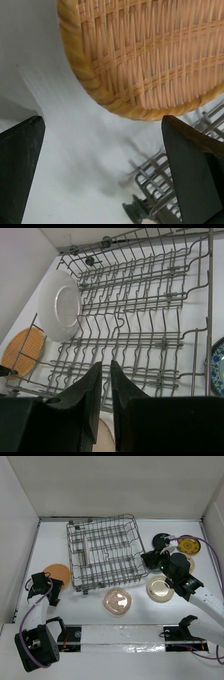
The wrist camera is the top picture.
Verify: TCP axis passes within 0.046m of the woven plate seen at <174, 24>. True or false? false
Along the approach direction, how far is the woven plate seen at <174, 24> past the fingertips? Close to 4.1cm.
